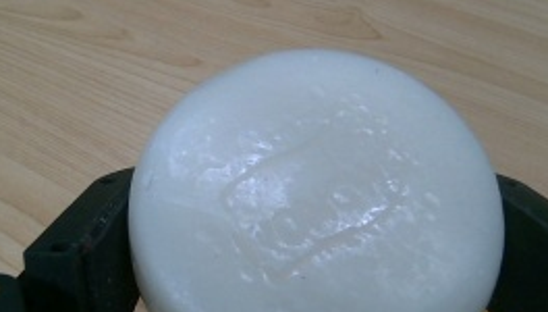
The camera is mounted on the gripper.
Query: From the surface at <368, 186>, how far is the surface at <237, 82>?
1. 2.0 centimeters 2. 3.1 centimeters 3. 1.3 centimeters
Result: 2
Query: Looking at this photo, is the surface at <146, 263> or the surface at <34, 130> farther from where the picture was taken?
1. the surface at <34, 130> 2. the surface at <146, 263>
Result: 1
Query: Estimate depth: the surface at <482, 171>.
1. 7.9 centimeters 2. 17.0 centimeters
Result: 1
Query: Under 20 centimeters from the camera, the surface at <237, 82>?
1. No 2. Yes
Result: 2
Query: Looking at this photo, what's the depth of the surface at <233, 206>?
1. 7.3 centimeters 2. 13.5 centimeters 3. 4.0 centimeters
Result: 1
Query: Now find how far the surface at <233, 206> is from the surface at <482, 171>.
1. 7.0 centimeters 2. 4.4 centimeters 3. 2.7 centimeters
Result: 2
Query: I'd like to know the distance between the surface at <34, 130> and the surface at <146, 263>.
1. 18.5 centimeters 2. 11.6 centimeters
Result: 1
